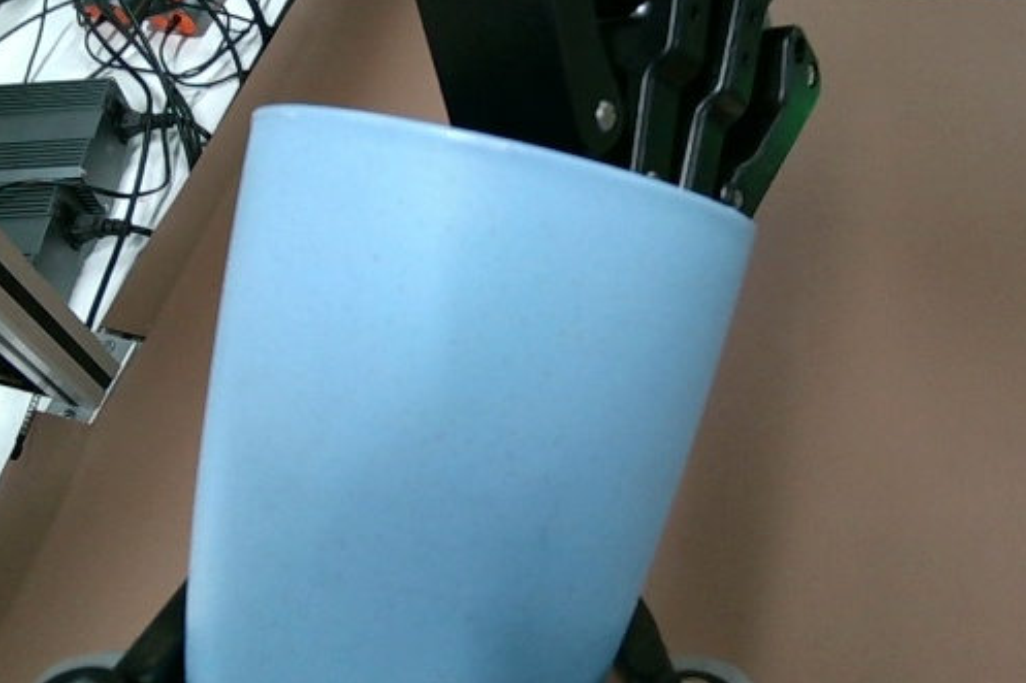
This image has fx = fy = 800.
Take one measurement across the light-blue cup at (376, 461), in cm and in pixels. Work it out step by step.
True span ~ 6.7 cm
Opposite edges: (204, 432), (666, 512)
Apparent span = sqrt((666 - 204)**2 + (512 - 432)**2) = 469 px
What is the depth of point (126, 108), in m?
0.73
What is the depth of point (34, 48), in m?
0.82
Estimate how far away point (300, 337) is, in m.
0.10
